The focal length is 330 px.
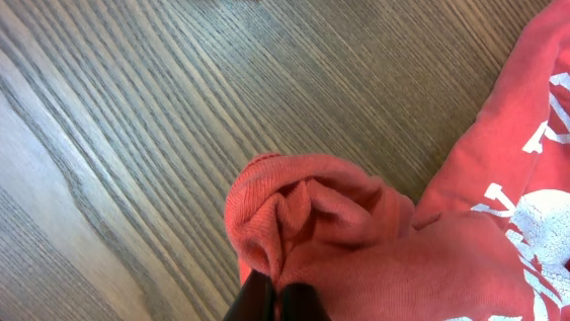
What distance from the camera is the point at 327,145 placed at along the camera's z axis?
193 mm

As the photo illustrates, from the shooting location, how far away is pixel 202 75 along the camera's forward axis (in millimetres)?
190

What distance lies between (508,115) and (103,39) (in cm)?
22.8

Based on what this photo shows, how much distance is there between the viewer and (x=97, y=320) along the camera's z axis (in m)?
0.21

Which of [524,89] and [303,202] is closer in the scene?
[303,202]

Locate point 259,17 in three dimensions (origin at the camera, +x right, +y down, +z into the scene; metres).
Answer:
(-0.014, -0.081, 0.186)

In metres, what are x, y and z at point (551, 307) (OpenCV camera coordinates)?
(0.136, 0.075, 0.169)

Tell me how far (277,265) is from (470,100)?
0.516ft

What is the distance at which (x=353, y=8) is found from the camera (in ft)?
0.61

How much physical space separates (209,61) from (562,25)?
0.19 meters

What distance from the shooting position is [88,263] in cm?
20.2

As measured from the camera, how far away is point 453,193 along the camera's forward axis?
0.18m

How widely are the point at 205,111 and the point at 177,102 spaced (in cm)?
1.7

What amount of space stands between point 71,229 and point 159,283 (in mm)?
64

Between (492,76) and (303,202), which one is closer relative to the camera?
(303,202)

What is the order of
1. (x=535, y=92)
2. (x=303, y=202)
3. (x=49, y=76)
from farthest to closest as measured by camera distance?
(x=49, y=76), (x=535, y=92), (x=303, y=202)

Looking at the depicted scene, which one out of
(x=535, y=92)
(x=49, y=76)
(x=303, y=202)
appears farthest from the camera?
(x=49, y=76)

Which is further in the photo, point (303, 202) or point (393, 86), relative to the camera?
point (393, 86)

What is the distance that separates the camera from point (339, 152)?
19.3 cm

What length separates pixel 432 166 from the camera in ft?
0.63

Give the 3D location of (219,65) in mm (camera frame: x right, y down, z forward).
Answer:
(-38, -55, 189)

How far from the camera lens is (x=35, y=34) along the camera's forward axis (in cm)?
18.9
